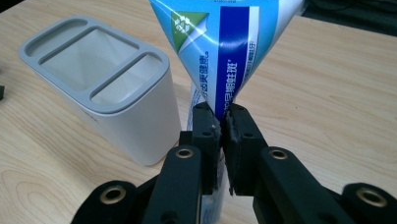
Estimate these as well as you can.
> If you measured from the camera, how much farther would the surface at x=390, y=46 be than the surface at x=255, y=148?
25.5 cm.
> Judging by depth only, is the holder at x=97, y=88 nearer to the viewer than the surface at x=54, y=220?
Yes.
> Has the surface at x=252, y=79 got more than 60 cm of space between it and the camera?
No.
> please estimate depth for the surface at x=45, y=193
23.6 cm.
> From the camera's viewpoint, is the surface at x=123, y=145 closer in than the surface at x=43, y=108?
Yes.
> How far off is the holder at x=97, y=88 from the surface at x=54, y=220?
15.7 cm.
